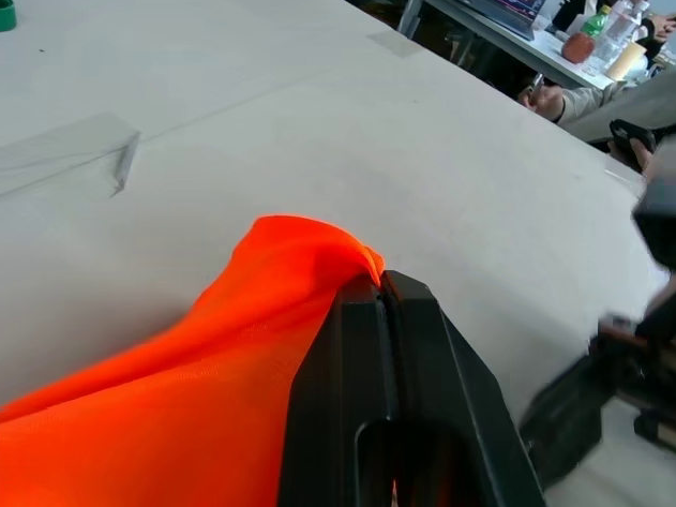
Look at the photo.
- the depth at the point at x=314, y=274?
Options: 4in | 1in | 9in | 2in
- 4in
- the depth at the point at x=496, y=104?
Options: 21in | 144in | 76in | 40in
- 21in
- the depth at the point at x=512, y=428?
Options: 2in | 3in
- 2in
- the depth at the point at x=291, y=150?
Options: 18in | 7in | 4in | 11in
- 11in
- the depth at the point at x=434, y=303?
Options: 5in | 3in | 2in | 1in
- 3in
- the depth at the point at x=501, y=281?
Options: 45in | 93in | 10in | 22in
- 10in
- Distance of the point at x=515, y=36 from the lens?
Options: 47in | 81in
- 47in
